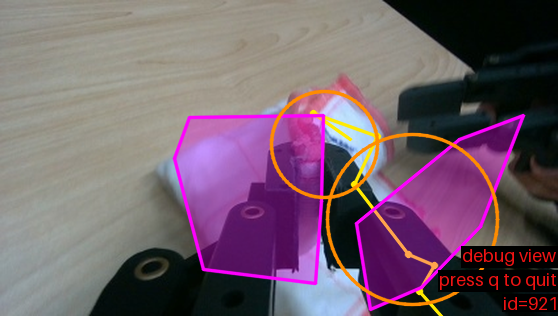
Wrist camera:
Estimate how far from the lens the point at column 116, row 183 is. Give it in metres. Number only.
0.149
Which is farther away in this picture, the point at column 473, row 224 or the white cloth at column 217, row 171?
point at column 473, row 224
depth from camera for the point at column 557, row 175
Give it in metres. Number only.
0.189
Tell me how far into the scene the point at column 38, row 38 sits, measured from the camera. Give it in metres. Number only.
0.187
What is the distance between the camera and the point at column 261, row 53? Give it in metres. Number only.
0.261
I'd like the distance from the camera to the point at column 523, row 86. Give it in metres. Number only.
0.177
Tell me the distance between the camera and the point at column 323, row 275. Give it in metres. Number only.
0.129
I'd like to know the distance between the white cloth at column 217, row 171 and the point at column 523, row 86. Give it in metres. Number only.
0.193
